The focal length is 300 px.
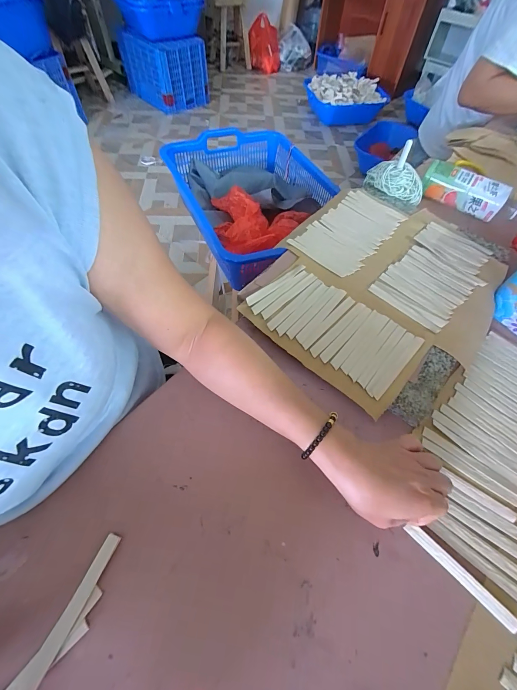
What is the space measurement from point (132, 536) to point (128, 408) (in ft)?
0.454

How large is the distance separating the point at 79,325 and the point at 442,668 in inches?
16.74

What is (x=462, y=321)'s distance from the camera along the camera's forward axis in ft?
1.422

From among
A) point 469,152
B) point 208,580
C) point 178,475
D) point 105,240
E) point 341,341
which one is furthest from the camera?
point 469,152

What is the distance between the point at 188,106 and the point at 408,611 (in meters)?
2.835

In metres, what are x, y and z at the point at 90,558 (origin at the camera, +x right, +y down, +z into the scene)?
(-0.161, 0.205, 0.296)

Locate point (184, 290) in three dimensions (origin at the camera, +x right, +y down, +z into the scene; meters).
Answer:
(-0.072, -0.054, 0.293)

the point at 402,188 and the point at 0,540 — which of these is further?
the point at 402,188

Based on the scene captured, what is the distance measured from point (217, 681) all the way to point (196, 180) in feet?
3.368

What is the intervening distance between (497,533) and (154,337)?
0.419 meters

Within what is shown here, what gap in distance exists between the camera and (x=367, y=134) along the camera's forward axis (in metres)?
1.920

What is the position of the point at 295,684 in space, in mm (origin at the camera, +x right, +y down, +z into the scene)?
(33, 288, 257)

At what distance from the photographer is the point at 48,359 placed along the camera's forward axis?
0.219m

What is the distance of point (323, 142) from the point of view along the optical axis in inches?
80.44

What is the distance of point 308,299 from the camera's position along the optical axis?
43.2cm

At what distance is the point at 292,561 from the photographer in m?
0.299

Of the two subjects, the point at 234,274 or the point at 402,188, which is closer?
the point at 402,188

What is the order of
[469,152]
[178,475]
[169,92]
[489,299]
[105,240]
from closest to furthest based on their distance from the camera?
[105,240] → [178,475] → [489,299] → [469,152] → [169,92]

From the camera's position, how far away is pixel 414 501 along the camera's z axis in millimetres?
262

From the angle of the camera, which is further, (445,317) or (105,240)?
(445,317)

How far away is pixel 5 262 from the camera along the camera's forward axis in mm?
164

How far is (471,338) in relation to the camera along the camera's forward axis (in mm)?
430

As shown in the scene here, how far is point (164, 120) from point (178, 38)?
451 mm
